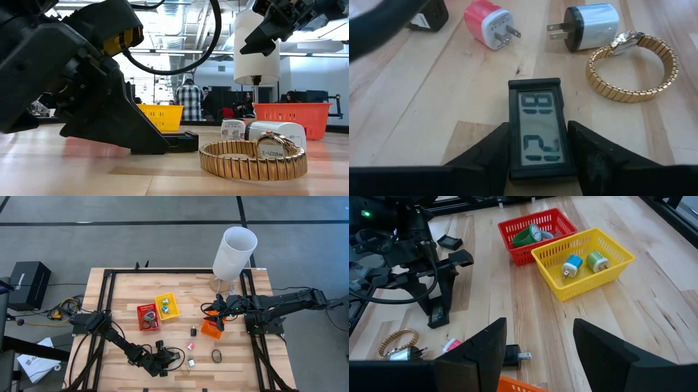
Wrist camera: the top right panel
Is the point at (505, 55) in excess of 3 inches from the lens? True or false?
True.

So how far is the tabletop at (459, 87) from the point at (485, 73)? Measure in inches. Number only.
0.9

Quick one: depth of the small black digital clock at (535, 98)? Measure in inches. Number only.
4.5

For the tabletop at (459, 87) and the point at (430, 140), whose distance to the camera is larger?
tabletop at (459, 87)

